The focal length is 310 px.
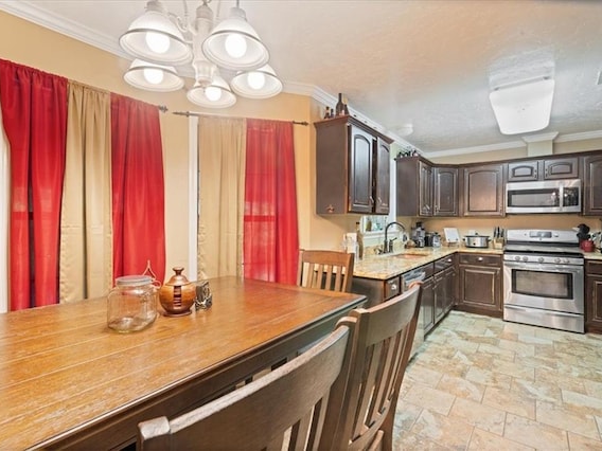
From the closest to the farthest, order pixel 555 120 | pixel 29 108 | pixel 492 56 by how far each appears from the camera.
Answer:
pixel 29 108 → pixel 492 56 → pixel 555 120

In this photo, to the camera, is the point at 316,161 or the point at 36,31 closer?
the point at 36,31

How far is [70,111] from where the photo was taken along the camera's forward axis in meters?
1.91

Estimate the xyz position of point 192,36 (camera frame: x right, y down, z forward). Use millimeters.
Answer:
(-551, -958, 1555)

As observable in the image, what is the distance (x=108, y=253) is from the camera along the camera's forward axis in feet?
6.83

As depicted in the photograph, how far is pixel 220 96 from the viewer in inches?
71.3

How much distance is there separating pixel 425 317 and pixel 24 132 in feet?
11.4

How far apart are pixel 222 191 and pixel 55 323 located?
163cm

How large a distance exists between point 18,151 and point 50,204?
32 cm

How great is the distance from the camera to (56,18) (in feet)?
6.18

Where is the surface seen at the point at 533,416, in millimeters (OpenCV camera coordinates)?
(1507, 1240, 2024)

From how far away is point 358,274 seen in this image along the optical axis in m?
2.57

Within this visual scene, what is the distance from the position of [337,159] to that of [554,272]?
300cm

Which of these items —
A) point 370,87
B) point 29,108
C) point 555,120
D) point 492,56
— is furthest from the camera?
point 555,120

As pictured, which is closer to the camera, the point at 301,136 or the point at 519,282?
the point at 301,136

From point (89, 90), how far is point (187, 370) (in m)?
2.01

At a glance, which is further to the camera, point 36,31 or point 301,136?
point 301,136

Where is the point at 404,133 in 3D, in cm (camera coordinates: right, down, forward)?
(137, -122, 411)

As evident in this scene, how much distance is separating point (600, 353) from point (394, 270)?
88.1 inches

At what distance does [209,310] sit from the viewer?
146cm

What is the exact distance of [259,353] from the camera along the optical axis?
3.51 feet

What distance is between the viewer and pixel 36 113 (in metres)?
1.78

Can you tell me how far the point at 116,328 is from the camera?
1171 millimetres
